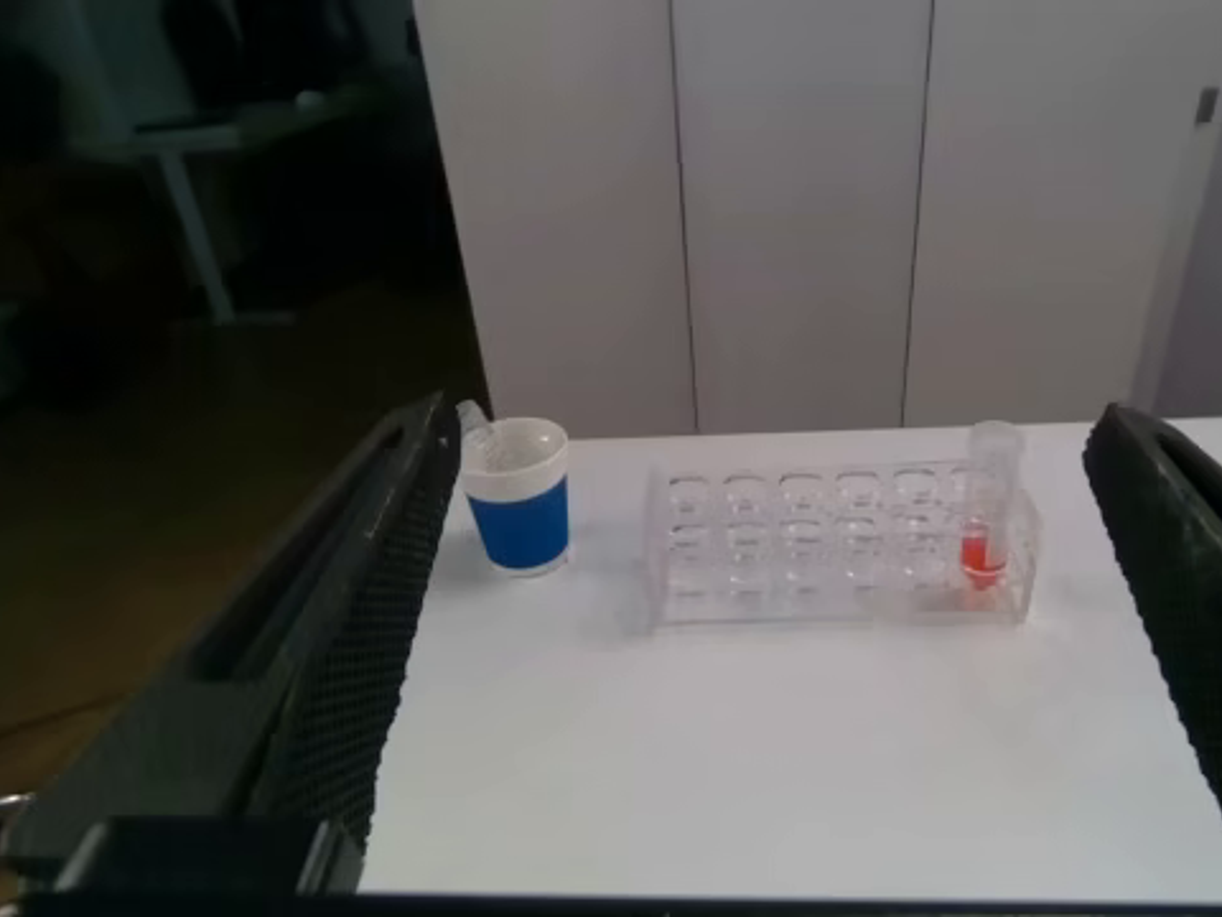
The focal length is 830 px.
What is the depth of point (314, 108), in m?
3.144
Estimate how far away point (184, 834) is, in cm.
6.1
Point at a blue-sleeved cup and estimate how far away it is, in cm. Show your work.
Position in the image: (515, 495)
Opposite edges: (513, 418), (517, 574)
Apparent size = √((517 − 513)² + (574 − 418)²) = 156 px
Physical size ≈ 10.9 cm
Distance from the camera = focal length × physical size / apparent size = 830 × 10.9 / 156 = 58.0 cm
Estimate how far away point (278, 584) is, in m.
0.084
